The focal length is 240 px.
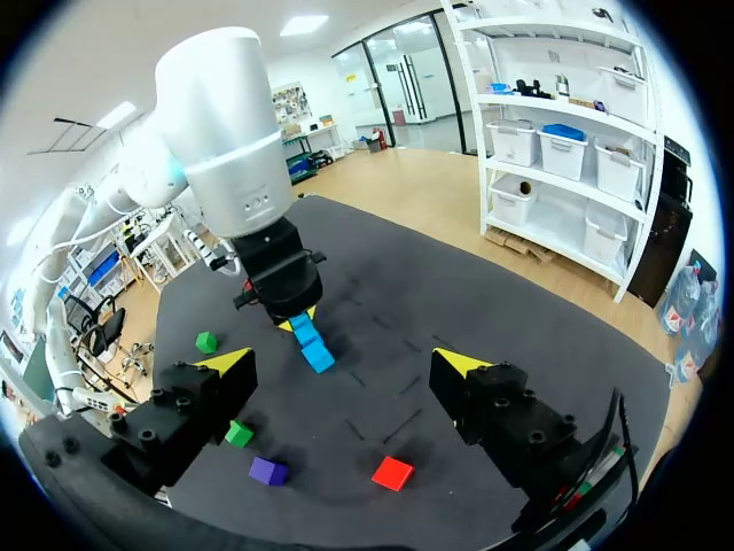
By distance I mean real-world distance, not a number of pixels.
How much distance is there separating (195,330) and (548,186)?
213.6 centimetres

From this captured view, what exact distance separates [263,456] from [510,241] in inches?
66.39

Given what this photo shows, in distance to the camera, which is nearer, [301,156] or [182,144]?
[182,144]

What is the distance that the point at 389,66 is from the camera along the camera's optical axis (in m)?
2.984

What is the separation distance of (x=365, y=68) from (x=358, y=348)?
461.4cm

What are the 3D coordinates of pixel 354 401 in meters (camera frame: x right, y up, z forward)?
(0.005, -0.168, 0.271)

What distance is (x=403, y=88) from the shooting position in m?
3.183

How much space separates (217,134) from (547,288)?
5.099 ft

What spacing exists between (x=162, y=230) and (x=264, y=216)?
7.845 ft

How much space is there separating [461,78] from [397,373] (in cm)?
357.7

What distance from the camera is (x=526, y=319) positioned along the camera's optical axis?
278 millimetres

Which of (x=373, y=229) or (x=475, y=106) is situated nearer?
(x=373, y=229)

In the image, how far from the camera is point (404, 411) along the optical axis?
0.801 ft

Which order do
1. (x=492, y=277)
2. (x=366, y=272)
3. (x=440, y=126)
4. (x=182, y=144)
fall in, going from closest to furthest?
1. (x=182, y=144)
2. (x=492, y=277)
3. (x=366, y=272)
4. (x=440, y=126)

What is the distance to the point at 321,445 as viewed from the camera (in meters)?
0.231

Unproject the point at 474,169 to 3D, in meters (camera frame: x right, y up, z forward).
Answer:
(1.511, 1.201, 2.530)

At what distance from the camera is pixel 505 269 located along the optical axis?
36.0 cm

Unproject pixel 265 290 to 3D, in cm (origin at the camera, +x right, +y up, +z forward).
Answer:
(-8.6, -2.4, 23.4)

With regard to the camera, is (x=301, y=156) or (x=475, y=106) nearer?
(x=475, y=106)

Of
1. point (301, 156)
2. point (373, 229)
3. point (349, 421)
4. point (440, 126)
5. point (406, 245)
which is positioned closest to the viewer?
point (349, 421)

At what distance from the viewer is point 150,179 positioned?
0.556 ft

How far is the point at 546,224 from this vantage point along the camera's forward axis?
1188 mm

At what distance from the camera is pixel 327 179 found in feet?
11.453
